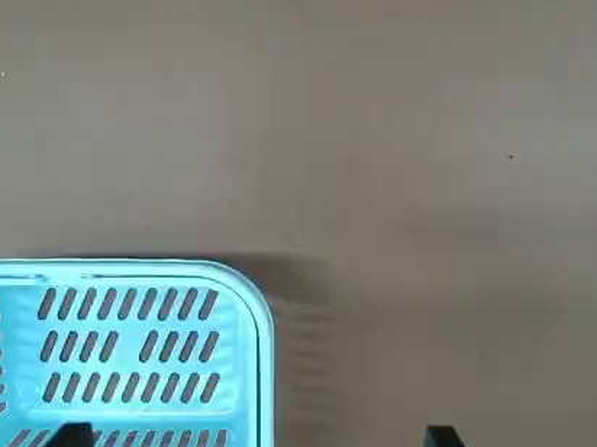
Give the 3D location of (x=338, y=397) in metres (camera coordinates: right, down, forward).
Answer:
(0.044, 0.192, 0.612)

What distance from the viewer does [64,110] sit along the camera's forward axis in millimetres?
584

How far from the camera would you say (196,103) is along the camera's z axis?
58.6 centimetres

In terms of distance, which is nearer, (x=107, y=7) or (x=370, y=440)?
(x=107, y=7)

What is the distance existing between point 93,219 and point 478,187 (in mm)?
409

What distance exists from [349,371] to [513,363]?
0.593 ft

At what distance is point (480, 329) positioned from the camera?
1.998ft

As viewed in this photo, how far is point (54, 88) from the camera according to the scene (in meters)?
0.582

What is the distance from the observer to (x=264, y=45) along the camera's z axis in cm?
58.3

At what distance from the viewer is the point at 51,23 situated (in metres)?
0.577

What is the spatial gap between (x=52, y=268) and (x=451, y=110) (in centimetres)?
41.2

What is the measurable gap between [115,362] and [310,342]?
215mm

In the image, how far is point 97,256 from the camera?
595mm

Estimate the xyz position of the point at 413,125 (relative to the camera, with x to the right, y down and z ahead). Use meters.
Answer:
(0.119, -0.102, 0.591)

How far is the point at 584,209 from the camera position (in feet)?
1.971

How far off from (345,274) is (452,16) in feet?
0.941

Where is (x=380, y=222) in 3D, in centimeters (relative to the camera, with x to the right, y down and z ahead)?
(8.7, -0.1, 59.8)

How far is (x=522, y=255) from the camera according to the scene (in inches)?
23.76

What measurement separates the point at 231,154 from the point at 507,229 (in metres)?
0.304
